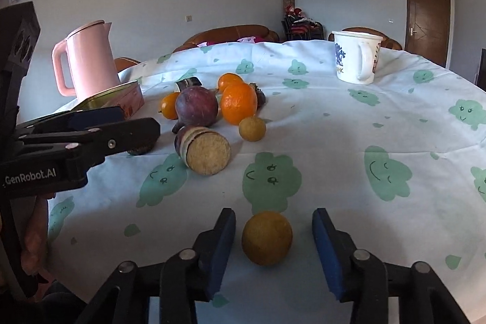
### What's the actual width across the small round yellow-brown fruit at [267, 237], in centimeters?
2.6cm

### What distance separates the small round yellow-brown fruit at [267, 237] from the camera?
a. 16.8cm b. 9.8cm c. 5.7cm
b

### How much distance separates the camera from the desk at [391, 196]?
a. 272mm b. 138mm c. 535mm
b

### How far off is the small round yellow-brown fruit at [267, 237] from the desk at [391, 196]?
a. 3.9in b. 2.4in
a

